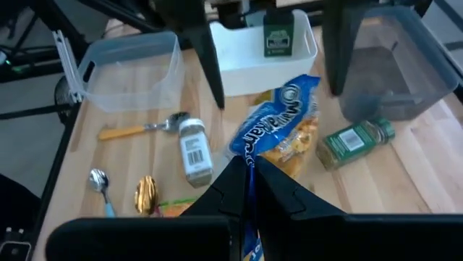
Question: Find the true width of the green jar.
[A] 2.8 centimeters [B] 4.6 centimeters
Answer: B

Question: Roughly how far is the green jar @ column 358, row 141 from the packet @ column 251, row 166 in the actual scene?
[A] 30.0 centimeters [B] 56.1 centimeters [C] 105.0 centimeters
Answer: A

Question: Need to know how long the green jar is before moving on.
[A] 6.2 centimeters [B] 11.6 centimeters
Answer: B

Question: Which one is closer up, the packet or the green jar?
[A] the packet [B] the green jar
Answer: A

